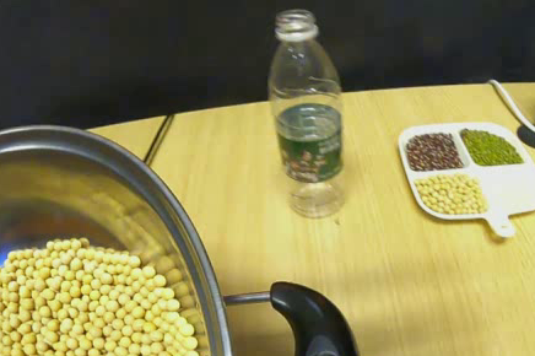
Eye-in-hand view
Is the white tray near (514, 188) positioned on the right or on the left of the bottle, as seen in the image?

right

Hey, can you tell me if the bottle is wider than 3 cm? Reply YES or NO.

YES

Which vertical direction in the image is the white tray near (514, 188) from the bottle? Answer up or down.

down

